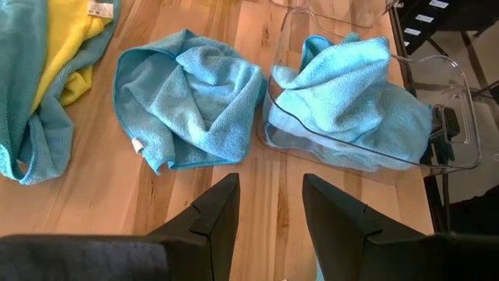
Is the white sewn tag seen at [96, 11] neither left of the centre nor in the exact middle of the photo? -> No.
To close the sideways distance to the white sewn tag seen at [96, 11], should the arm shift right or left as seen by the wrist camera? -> Left.
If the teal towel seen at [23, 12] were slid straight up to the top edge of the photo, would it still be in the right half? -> No.
